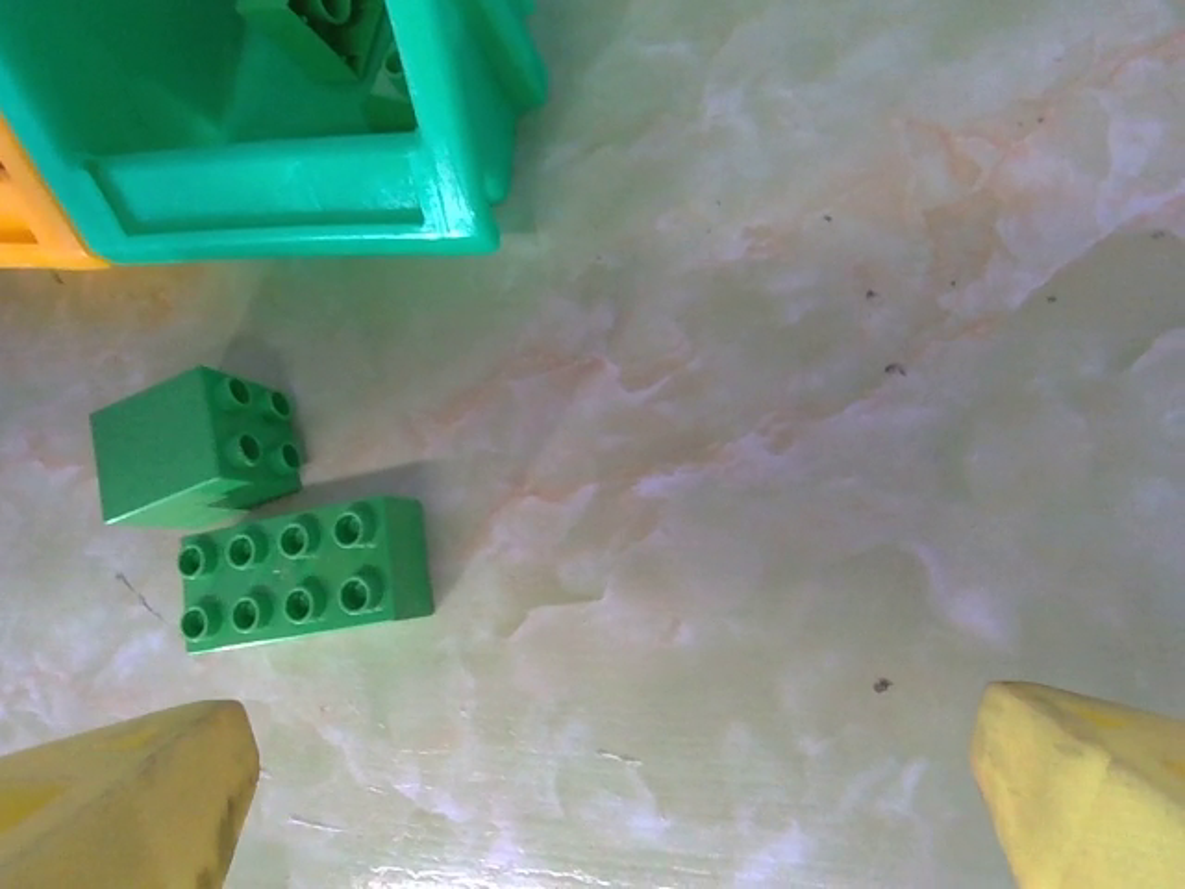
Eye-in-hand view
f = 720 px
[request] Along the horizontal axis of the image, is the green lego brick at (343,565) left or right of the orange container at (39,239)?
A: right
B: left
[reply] A
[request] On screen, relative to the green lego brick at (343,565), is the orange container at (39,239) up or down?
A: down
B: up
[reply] B
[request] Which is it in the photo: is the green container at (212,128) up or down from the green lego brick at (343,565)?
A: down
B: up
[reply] B
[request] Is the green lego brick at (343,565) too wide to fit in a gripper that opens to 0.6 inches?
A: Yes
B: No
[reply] A
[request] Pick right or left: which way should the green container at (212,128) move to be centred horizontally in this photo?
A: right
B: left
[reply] A
